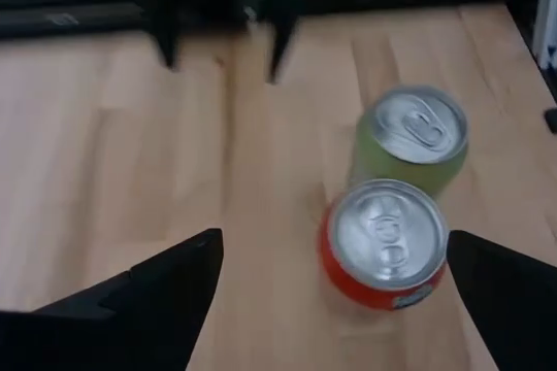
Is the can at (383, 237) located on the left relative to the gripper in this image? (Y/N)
N
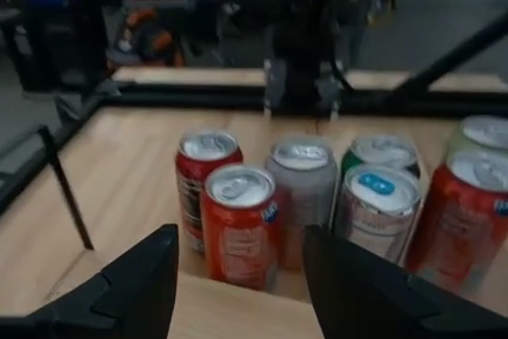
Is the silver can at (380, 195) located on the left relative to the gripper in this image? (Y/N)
N
